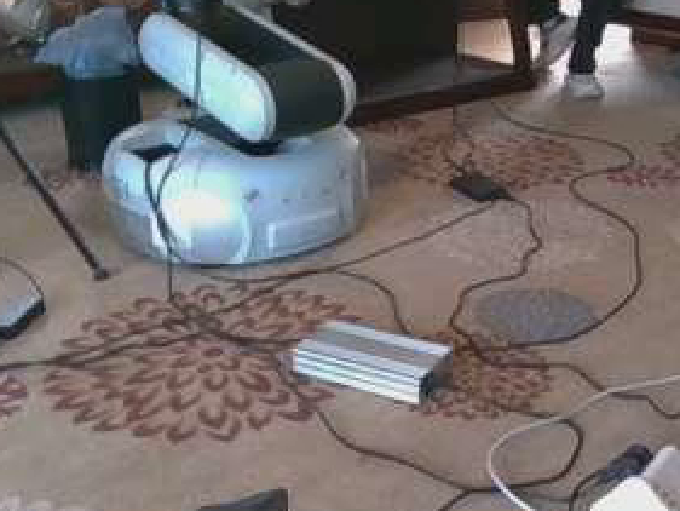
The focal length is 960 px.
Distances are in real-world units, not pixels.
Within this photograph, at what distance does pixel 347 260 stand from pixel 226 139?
1.212 ft

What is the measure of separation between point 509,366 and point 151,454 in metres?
0.626

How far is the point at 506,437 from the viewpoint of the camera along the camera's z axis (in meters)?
1.477

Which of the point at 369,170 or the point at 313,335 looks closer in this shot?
the point at 313,335

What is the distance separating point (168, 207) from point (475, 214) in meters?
0.758

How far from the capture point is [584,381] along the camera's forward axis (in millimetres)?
1619

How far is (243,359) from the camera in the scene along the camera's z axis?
5.699 ft

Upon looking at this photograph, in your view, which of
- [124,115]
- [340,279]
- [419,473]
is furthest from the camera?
[124,115]

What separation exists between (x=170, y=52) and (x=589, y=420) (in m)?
1.195

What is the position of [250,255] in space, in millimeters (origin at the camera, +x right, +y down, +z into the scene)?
(-185, 1, 2080)

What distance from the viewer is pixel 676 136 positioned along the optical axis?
2.930 metres

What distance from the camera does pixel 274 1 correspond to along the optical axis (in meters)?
2.456

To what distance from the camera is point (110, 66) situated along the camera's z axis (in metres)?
2.598

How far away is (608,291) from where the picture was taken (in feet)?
6.325

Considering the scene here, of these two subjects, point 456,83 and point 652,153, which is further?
point 456,83

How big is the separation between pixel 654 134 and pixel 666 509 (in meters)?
2.033

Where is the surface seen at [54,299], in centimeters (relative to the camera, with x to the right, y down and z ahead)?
(-56.8, 9.0, 200.0)

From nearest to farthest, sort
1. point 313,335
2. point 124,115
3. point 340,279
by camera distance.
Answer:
1. point 313,335
2. point 340,279
3. point 124,115

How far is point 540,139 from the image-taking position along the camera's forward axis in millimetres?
2934

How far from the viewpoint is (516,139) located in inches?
115.69

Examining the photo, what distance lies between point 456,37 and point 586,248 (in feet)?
4.642

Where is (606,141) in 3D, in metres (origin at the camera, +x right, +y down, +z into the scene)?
(0.825, -0.353, 2.892)
